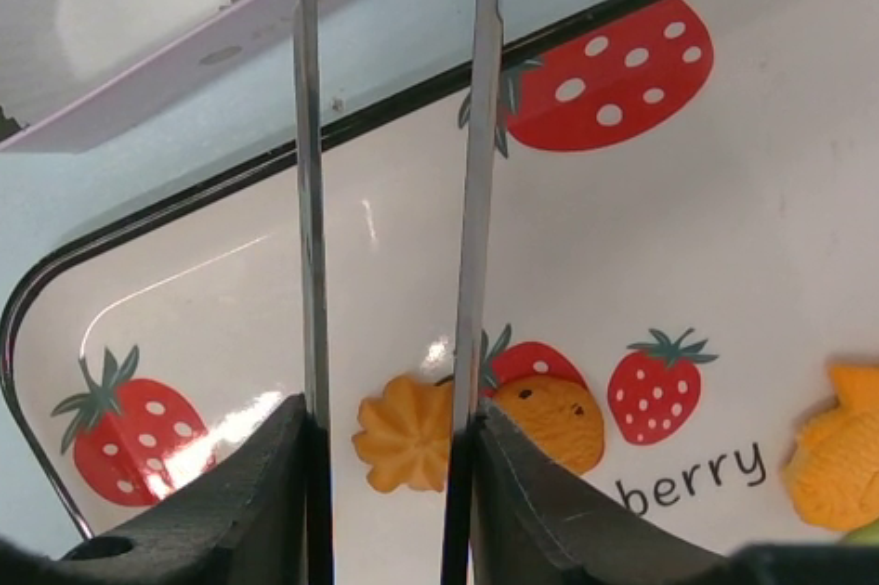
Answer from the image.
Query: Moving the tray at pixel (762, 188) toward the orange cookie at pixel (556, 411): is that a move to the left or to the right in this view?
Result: left
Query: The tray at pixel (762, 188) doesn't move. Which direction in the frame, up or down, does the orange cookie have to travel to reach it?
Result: up
